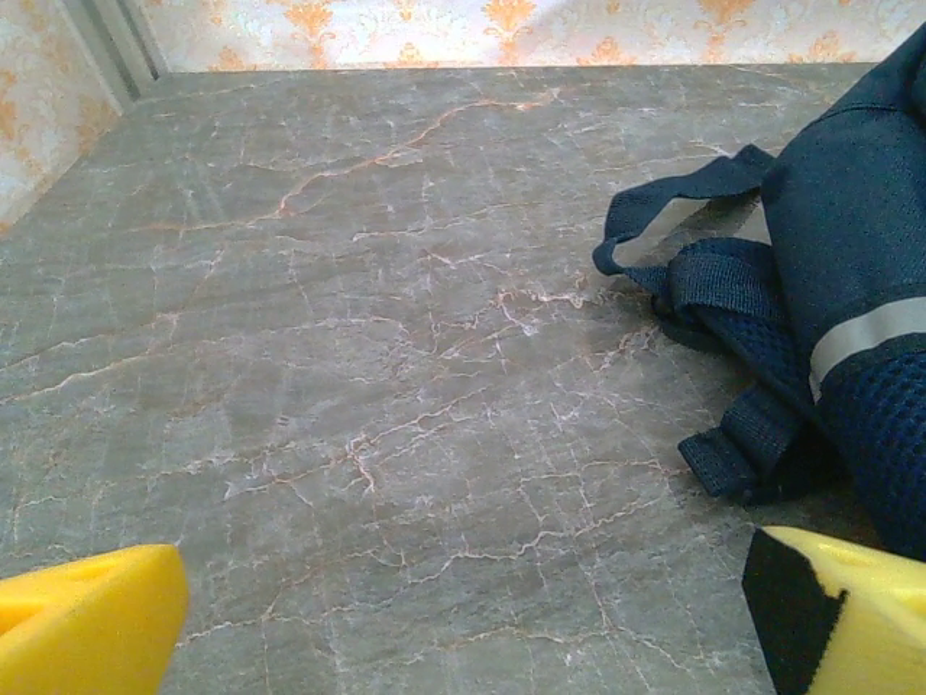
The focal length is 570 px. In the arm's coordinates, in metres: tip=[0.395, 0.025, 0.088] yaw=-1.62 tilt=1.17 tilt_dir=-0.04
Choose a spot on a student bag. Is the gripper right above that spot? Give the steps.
Student bag: at (870, 246)
Going straight down, the gripper lands at: (477, 669)
Offset right in the image ≈ 0.109 m
Offset up in the image ≈ 0.084 m
Image right, in the arm's axes = (cos(yaw), sin(yaw)) = (cos(-1.62), sin(-1.62)) = (-0.049, -0.999)
Image up, in the arm's axes = (-sin(yaw), cos(yaw)) = (0.999, -0.049)
Move = offset right · image right + offset up · image up = 0.109 · (-0.049, -0.999) + 0.084 · (0.999, -0.049) = (0.079, -0.113) m
Target = tip + move = (0.395, 0.025) + (0.079, -0.113) = (0.474, -0.088) m
Length of the move = √(0.079² + (-0.113)²) = 0.138 m
Lined up (within 0.02 m)? 0.138 ≥ 0.02, so no
